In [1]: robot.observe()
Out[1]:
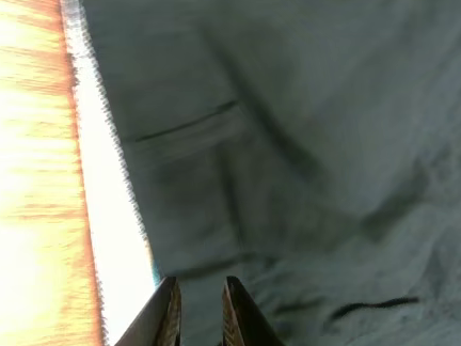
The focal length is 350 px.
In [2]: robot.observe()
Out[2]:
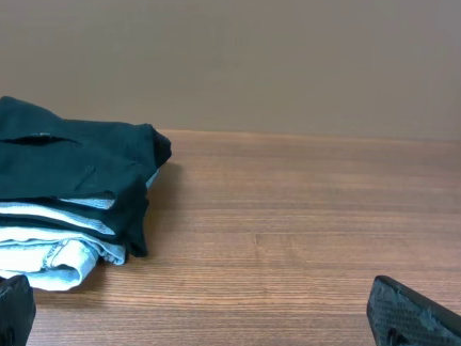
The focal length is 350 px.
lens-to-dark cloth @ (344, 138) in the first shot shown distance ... 6.9 inches
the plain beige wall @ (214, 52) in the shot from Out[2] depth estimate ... 21.6 inches
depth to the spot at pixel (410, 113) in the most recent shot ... 24.9 inches
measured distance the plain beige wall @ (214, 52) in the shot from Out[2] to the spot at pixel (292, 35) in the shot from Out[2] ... 4.9 inches
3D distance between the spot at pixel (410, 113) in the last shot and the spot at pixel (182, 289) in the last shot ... 20.8 inches
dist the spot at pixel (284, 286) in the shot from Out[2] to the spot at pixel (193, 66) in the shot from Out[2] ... 14.9 inches
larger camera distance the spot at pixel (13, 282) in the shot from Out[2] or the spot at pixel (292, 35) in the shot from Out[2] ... The spot at pixel (292, 35) in the shot from Out[2]
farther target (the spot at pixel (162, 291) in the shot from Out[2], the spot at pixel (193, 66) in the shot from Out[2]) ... The spot at pixel (193, 66) in the shot from Out[2]
